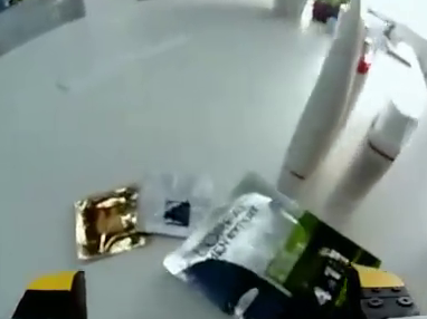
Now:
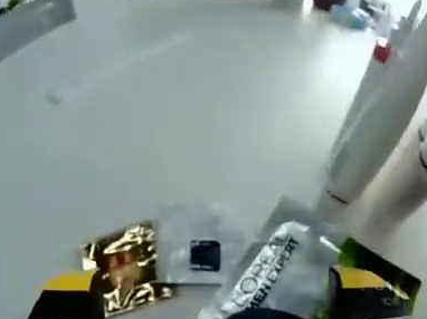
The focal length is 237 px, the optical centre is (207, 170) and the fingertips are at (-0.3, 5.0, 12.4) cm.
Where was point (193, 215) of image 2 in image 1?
[171, 181]
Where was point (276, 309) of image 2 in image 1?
[232, 262]
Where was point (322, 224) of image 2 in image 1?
[281, 197]
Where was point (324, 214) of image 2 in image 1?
[284, 188]
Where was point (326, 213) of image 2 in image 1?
[286, 188]
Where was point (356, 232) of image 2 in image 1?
[314, 208]
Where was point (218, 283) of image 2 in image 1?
[185, 236]
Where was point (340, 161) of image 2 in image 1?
[294, 143]
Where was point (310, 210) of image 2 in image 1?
[272, 184]
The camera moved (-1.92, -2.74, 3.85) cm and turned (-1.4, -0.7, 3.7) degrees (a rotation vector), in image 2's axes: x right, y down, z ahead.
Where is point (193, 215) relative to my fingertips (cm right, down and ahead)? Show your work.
Same point in image 1: (171, 181)
Lens distortion: small
Corrected for the turn = (171, 181) rotated by (1.4, 0.7, -3.7) degrees = (175, 177)
Parallax in y = 177 - 215 = -38 px
Pixels from centre = 177 - 170 = 7 px
Depth = (focal length * move down - pixels from centre * move ahead) / parallax = (237 * (-2.74) - 7 * 3.85) / (-38) = (-649.38 - 26.95) / (-38) = -676.33 / (-38) = 17.8 cm
Right of the camera = (x - centre x) * depth / focal length = (193 - 207) * 17.8 / 237 = -1.1 cm
Down from the camera = (y - centre y) * depth / focal length = (215 - 170) * 17.8 / 237 = 3.4 cm
Offset = (right, down, depth) - fingertips = (-1.1, 3.4, 17.8) - (-0.3, 5.0, 12.4) = (-0.8, -1.6, 5.4) cm
Would the fingertips close on that exact spot? no
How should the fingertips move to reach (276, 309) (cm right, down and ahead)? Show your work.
Same point in image 1: (232, 262)
Lens distortion: too large to triangulate
Depth: about 13.1 cm
Right of the camera: about 4.5 cm
Down from the camera: about 9.1 cm
Offset = (right, down, depth) - fingertips = (4.5, 9.1, 13.1) - (-0.3, 5.0, 12.4) = (4.8, 4.1, 0.7) cm
Would the fingertips close on that exact spot? no
